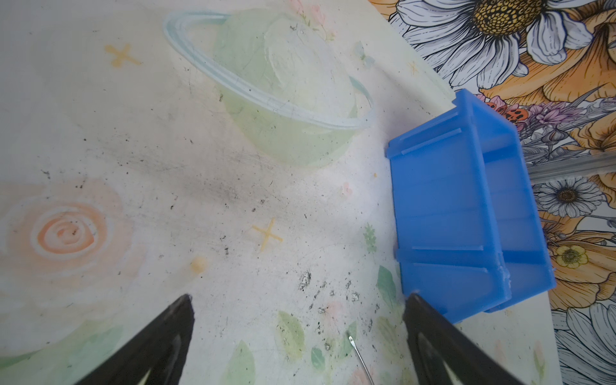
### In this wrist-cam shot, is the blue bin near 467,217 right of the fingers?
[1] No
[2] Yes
2

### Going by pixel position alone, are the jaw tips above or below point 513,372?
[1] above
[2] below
1

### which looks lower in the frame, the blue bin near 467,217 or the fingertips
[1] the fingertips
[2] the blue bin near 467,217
1

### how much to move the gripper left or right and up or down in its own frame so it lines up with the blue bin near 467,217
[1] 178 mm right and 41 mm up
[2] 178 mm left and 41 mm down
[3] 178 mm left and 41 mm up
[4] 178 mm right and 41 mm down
4

